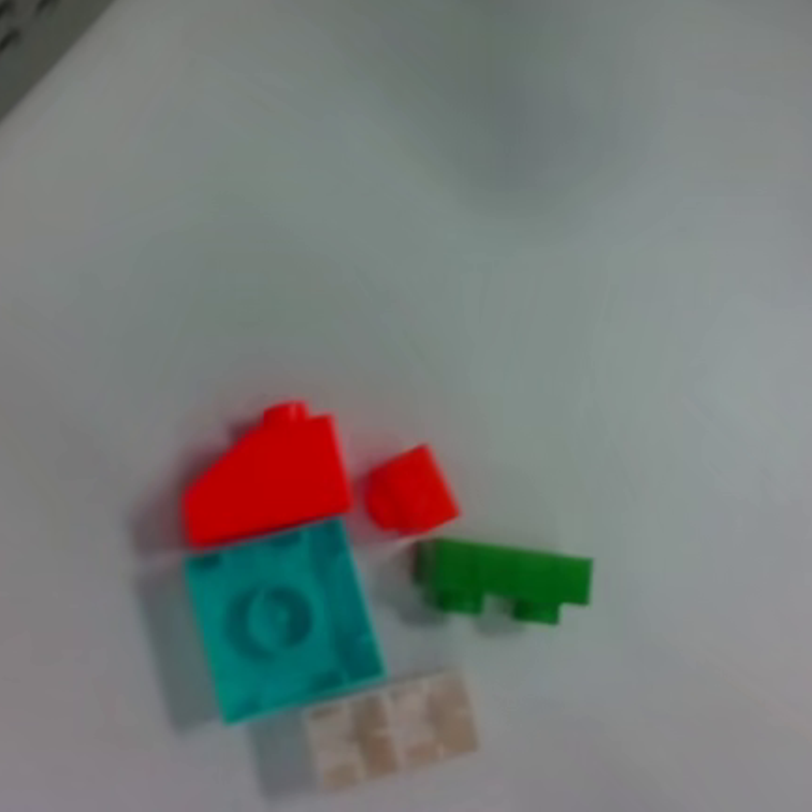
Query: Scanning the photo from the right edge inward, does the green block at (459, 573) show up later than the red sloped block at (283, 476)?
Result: No.
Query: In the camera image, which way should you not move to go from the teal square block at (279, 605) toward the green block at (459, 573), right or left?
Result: Left.
